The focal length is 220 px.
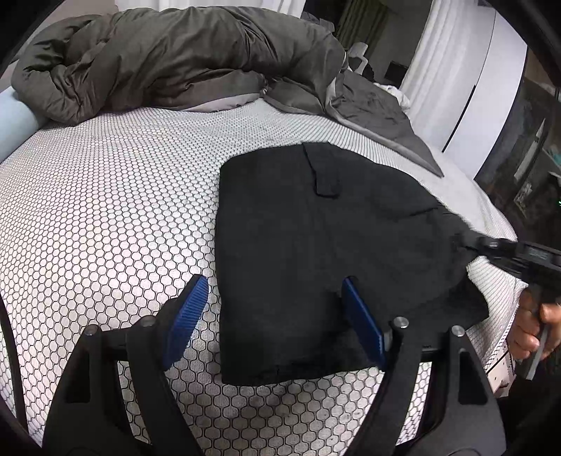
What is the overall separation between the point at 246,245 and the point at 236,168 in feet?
0.280

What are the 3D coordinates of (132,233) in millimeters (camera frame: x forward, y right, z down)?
(161, -124, 8)

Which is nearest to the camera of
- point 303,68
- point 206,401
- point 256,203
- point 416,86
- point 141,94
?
point 206,401

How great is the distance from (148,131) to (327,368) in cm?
42.0

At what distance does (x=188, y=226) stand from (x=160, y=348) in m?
0.137

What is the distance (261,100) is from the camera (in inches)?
23.79

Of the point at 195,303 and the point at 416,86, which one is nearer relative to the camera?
the point at 195,303

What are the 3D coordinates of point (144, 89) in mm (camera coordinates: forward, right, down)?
(373, -306, -321)

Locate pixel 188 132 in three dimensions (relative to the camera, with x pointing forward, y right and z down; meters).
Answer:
(0.344, -0.152, -0.167)

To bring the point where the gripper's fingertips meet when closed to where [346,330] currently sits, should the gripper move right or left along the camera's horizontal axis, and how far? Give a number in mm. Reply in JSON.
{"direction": "right", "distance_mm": 43}

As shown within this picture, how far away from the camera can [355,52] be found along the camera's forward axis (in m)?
2.270

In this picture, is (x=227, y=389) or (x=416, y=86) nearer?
(x=227, y=389)

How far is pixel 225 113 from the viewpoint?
46.7 cm

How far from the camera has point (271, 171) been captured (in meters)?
0.190

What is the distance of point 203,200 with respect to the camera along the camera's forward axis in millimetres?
216

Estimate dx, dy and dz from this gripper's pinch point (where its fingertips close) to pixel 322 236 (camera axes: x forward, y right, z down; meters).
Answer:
(0.023, 0.036, -0.027)

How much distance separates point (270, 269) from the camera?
0.132 metres

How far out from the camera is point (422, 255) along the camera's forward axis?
0.507 feet

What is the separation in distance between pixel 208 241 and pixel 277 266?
7.5cm

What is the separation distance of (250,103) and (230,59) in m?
0.152

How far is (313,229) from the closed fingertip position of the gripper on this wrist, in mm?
50

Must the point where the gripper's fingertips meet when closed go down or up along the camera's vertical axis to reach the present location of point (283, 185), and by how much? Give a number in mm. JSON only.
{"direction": "up", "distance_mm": 68}

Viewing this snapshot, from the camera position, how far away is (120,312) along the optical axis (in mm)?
113

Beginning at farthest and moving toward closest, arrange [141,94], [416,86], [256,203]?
[416,86] → [141,94] → [256,203]

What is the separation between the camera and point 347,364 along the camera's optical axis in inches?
4.12

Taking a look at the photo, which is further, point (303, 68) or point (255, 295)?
point (303, 68)

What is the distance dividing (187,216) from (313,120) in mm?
534
